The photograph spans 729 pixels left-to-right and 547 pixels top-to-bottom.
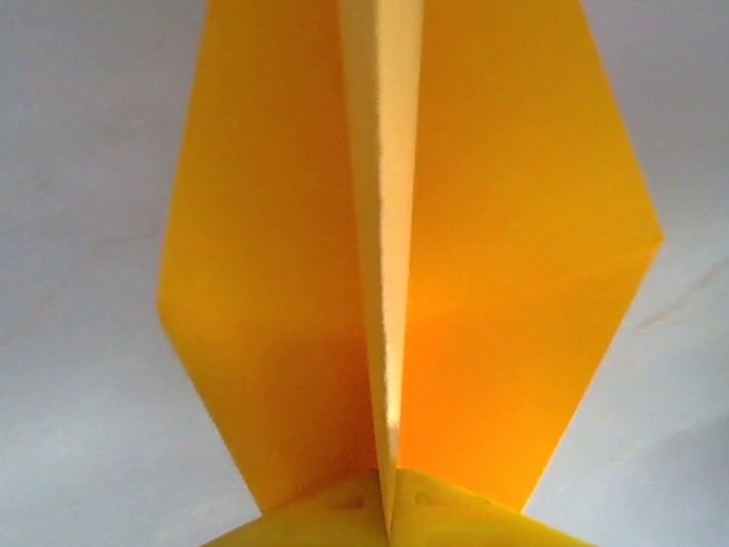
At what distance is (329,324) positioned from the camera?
84 mm

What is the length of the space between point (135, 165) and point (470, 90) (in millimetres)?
72

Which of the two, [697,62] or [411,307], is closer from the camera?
[411,307]

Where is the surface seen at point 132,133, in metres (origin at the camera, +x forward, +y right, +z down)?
(0.120, -0.048, -0.029)

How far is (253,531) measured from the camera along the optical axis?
7.1cm

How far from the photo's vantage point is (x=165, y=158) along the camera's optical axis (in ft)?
0.40

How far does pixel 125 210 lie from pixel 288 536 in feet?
0.27

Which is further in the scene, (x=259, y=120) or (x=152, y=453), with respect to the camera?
(x=152, y=453)

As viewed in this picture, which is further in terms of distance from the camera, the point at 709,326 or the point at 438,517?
the point at 709,326

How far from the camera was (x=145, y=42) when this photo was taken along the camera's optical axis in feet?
0.39

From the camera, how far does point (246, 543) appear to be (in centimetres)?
6.8

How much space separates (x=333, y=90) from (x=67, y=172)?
0.215ft

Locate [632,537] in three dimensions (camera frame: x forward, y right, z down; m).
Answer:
(0.161, 0.078, 0.077)

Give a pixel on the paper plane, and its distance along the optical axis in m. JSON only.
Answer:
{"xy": [525, 232], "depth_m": 0.094}

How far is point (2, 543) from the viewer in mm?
127

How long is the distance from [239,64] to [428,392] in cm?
6.1

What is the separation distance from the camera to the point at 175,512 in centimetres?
13.4

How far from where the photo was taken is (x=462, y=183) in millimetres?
91
